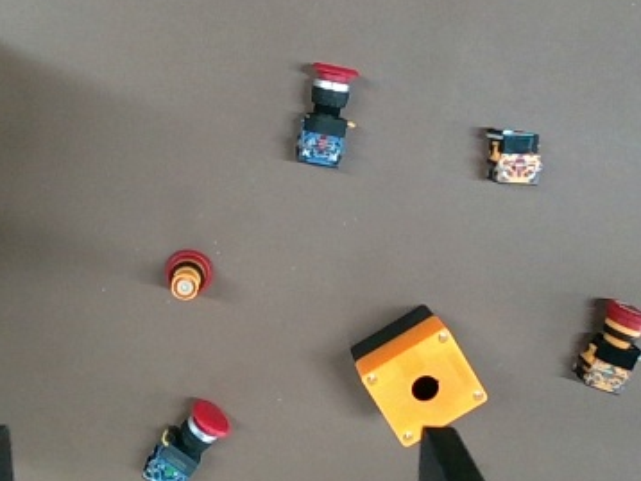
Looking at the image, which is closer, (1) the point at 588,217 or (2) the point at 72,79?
(2) the point at 72,79

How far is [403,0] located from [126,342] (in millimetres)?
362

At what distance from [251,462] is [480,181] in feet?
1.03

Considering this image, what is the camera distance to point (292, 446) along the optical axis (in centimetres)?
61.8

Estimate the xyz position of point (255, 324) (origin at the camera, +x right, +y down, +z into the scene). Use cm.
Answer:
(-5.6, 7.1, 59.2)

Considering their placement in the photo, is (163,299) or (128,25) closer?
(128,25)

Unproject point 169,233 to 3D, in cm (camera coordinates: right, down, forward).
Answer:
(-12.5, -0.6, 56.7)

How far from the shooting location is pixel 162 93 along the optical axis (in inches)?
21.37

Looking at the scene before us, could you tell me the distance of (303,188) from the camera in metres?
0.57

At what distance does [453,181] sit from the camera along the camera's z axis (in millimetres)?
586

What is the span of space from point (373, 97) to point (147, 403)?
32.2 cm

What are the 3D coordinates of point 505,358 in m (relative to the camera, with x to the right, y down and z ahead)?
(0.161, 0.103, 0.624)

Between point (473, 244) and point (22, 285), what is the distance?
14.95 inches

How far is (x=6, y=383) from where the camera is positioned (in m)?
0.58

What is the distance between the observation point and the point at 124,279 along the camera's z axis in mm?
570

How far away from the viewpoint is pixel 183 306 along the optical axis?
0.58 metres

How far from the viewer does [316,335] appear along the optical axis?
60.0cm

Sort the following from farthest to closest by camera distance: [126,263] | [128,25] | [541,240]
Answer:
[541,240]
[126,263]
[128,25]

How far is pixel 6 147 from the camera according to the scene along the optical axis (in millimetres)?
537

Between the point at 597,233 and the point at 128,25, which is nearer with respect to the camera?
the point at 128,25

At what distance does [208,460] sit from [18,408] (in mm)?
170

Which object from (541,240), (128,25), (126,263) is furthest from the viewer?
(541,240)

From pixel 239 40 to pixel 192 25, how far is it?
3.8cm
